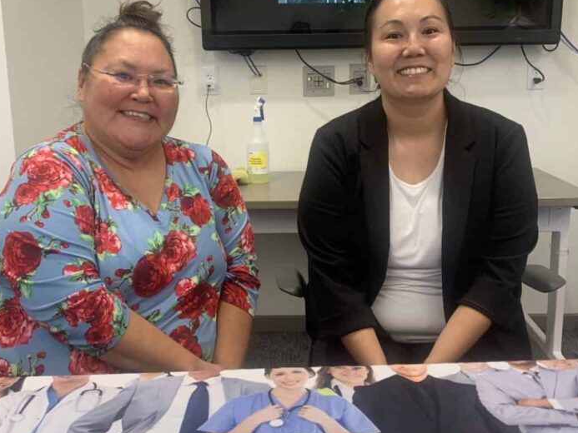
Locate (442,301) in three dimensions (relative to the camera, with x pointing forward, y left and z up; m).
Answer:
(1.31, -0.35, -0.20)

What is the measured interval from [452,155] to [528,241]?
269mm

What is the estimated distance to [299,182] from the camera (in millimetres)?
2134

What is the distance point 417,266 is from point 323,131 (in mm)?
382

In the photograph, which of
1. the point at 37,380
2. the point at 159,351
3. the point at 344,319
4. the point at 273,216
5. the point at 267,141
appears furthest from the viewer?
the point at 267,141

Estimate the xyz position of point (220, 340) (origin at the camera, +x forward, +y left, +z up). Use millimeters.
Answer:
(1234, 147, -268)

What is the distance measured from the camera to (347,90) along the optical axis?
232 centimetres

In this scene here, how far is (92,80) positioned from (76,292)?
1.40 ft

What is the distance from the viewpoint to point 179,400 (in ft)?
2.56

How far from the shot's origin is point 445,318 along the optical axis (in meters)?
1.29

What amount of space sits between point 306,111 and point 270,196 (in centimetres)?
58

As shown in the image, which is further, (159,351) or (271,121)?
(271,121)

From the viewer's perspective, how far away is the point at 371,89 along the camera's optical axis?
2.31 m

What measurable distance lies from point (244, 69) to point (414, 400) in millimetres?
1786

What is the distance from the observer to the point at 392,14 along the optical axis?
3.95 feet

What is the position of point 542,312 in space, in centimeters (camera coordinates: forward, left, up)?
(251, -112, -43)

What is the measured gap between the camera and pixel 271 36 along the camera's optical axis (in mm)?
2182

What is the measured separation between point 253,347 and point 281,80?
1127 millimetres

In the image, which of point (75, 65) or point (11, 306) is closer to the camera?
point (11, 306)

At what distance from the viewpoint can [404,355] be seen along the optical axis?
134 centimetres

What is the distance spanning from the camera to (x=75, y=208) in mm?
1014

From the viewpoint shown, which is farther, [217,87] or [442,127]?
[217,87]

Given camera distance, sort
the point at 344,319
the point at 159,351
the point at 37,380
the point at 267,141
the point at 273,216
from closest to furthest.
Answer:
the point at 37,380 < the point at 159,351 < the point at 344,319 < the point at 273,216 < the point at 267,141
